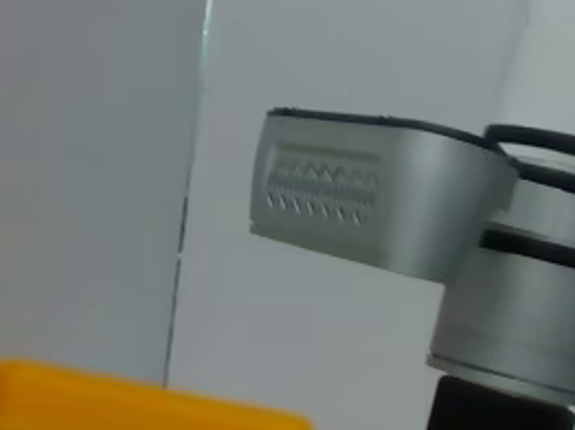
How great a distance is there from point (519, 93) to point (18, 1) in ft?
1.428

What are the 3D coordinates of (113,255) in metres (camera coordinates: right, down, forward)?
(-0.125, 0.029, 0.953)

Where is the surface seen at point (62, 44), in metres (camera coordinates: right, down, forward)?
(-0.144, -0.109, 0.859)

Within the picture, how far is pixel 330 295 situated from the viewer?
3.333 ft

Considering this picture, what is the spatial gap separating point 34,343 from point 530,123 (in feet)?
1.657

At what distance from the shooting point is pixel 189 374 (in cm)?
105.6

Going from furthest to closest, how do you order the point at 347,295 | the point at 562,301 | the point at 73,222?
1. the point at 347,295
2. the point at 73,222
3. the point at 562,301

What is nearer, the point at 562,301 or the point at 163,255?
the point at 562,301

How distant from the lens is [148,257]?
1.005 metres

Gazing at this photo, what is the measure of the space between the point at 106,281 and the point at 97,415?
0.786ft

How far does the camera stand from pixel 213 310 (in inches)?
41.27

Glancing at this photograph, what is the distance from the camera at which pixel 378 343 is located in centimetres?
100.5

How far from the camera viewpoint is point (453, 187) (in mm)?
414

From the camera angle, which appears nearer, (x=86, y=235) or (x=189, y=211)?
(x=86, y=235)

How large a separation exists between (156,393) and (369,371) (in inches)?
12.69

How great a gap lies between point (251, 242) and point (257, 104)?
10.7cm

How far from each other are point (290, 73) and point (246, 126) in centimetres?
5.3

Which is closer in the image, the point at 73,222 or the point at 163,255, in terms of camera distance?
the point at 73,222

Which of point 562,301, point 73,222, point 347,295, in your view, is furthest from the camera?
point 347,295

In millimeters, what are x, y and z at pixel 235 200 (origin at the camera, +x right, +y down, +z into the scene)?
(-40, -11, 1039)

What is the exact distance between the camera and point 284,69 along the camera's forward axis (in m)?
1.023

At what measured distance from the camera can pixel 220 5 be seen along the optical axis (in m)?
1.039

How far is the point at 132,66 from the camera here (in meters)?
0.945
